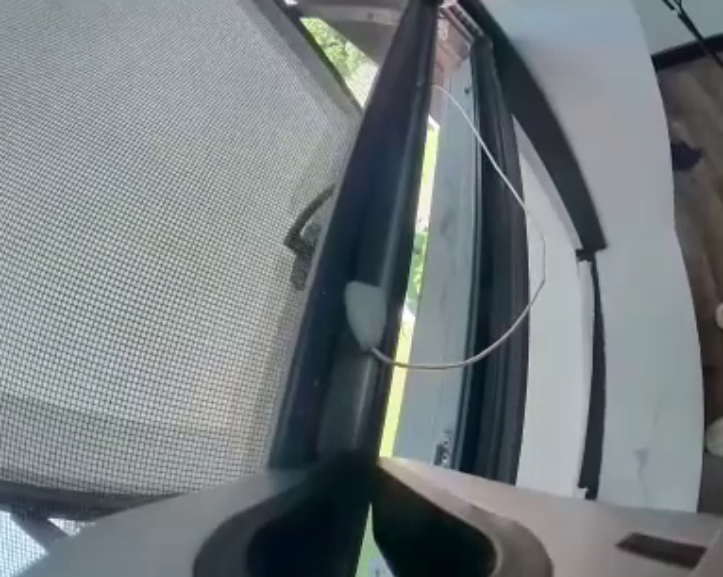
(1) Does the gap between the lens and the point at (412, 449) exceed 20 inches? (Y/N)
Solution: N.
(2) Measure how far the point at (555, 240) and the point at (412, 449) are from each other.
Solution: Roughly 31.4 inches in a straight line.
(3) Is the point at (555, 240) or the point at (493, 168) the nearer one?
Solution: The nearer one is the point at (493, 168).
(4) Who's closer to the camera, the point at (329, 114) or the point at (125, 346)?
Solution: Looks like the point at (125, 346).
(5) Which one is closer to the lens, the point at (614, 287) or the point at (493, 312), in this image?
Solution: The point at (493, 312) is nearer.
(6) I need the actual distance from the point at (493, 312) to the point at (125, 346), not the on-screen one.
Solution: 14.7 inches
